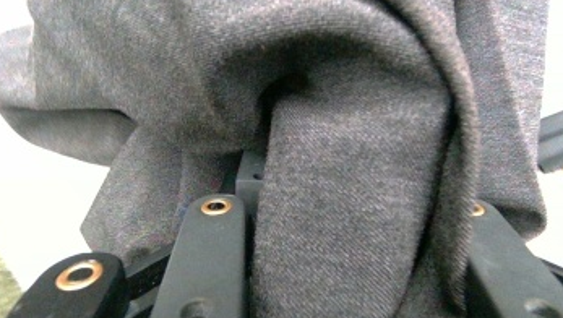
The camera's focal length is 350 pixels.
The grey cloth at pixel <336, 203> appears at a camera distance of 67 millimetres.
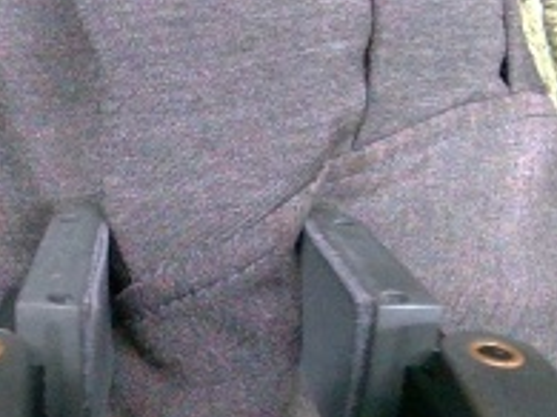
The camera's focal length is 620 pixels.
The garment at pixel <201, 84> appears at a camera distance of 111 millimetres.
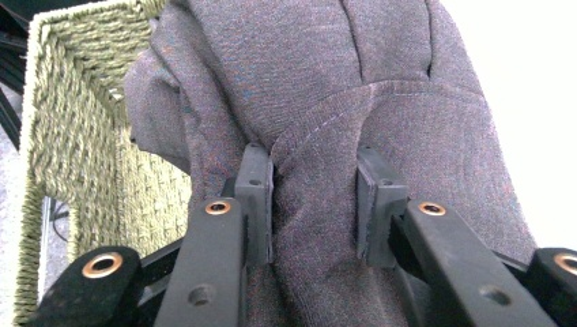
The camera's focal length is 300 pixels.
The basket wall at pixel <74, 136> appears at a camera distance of 242 millimetres.
